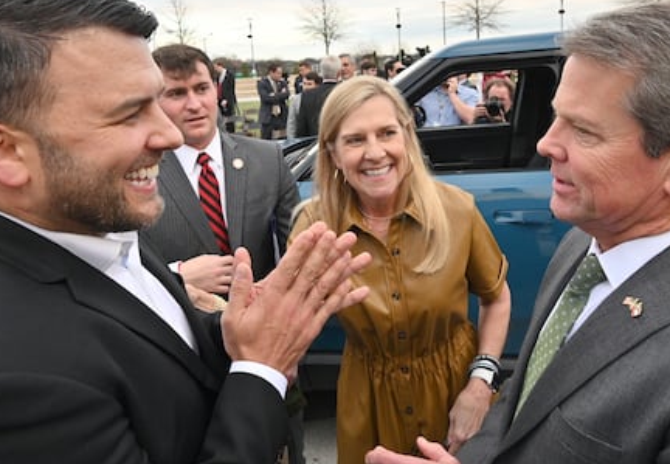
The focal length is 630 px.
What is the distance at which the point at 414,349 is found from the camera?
7.12 feet

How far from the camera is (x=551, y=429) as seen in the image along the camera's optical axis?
1.19 metres

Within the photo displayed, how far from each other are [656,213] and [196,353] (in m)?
0.97

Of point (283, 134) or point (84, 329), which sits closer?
point (84, 329)

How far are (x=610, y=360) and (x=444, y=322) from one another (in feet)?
3.39

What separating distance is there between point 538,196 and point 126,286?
2405mm

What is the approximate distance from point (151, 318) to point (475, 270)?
4.58 ft

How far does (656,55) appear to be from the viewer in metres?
1.14

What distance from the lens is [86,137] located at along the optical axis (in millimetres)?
1109

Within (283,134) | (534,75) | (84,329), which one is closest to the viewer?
(84,329)

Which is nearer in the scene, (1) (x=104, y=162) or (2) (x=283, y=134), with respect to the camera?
(1) (x=104, y=162)

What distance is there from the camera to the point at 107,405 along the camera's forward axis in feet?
3.20

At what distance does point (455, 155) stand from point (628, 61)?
4.01 meters

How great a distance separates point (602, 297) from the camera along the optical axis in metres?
1.32

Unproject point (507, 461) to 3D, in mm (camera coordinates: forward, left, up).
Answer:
(1317, -370, -490)

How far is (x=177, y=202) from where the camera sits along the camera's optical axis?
2.48 metres

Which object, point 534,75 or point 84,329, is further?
point 534,75

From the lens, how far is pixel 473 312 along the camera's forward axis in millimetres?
3327

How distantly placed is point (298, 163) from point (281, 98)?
10119mm

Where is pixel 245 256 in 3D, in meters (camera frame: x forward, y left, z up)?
(1.30, 0.18, -0.05)

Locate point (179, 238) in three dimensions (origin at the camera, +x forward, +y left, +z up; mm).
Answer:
(2473, 605, -25)

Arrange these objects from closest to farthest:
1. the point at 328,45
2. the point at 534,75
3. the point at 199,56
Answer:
the point at 199,56 < the point at 534,75 < the point at 328,45

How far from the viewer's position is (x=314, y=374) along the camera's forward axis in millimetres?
3402
